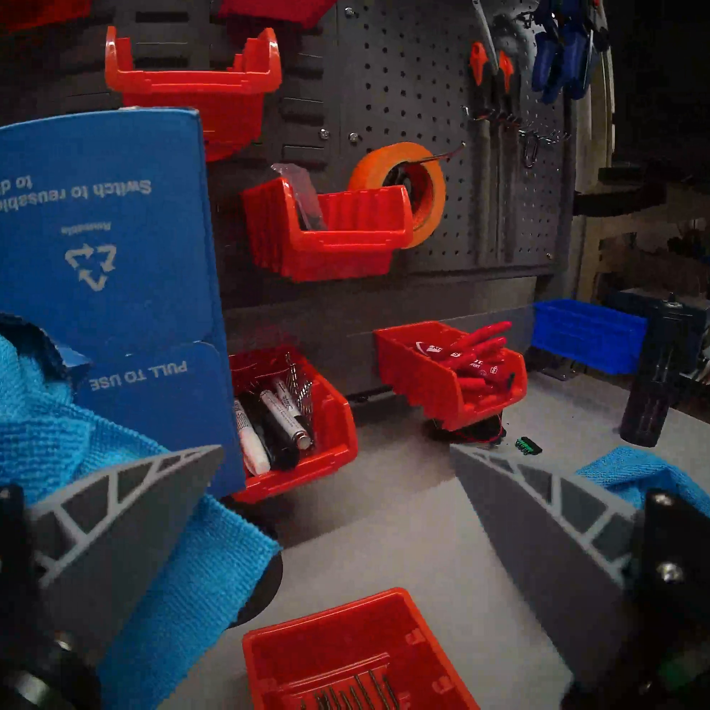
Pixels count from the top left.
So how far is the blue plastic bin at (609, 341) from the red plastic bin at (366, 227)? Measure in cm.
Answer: Roughly 42.7 centimetres.
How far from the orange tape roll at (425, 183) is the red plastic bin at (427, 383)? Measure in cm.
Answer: My estimate is 23.4 centimetres.
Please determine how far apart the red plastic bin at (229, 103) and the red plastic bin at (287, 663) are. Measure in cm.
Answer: Looks like 35.4 centimetres.
